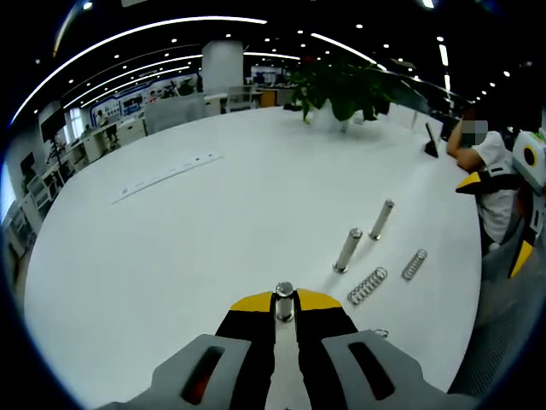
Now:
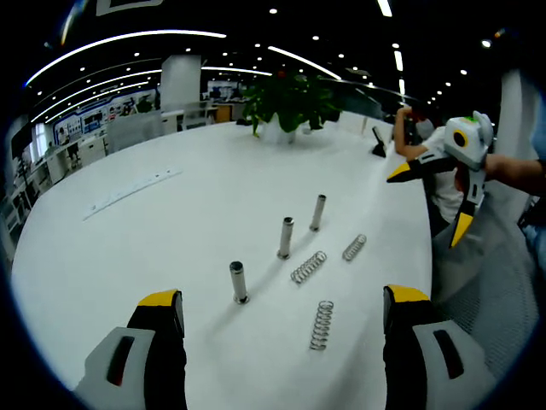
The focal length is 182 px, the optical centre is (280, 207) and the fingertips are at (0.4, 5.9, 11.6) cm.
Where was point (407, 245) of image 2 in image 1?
[463, 266]
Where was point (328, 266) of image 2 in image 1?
[387, 286]
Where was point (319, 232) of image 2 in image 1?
[377, 242]
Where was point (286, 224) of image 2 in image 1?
[351, 237]
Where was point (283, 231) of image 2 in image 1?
[346, 245]
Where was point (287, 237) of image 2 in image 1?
[349, 250]
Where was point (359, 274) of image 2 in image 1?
[419, 298]
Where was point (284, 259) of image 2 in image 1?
[340, 272]
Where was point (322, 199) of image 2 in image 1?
[388, 207]
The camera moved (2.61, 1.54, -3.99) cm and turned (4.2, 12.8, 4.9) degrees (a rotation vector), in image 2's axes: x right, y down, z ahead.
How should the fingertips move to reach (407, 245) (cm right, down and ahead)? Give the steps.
Same point in image 1: (463, 266)
Lens distortion: too large to triangulate
Estimated depth ≈ 25.9 cm
Right of the camera ≈ 22.5 cm
Down from the camera ≈ 6.7 cm
From the fingertips = (right, down, depth) − fingertips = (22.5, 6.7, 25.9) − (0.4, 5.9, 11.6) = (22.1, 0.8, 14.3) cm
Between the fingers? no
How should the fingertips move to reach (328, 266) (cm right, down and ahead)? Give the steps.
Same point in image 1: (387, 286)
Lens distortion: too large to triangulate
Estimated depth ≈ 22.1 cm
Right of the camera ≈ 6.3 cm
Down from the camera ≈ 7.7 cm
From the fingertips = (right, down, depth) − fingertips = (6.3, 7.7, 22.1) − (0.4, 5.9, 11.6) = (5.9, 1.8, 10.5) cm
Between the fingers? no
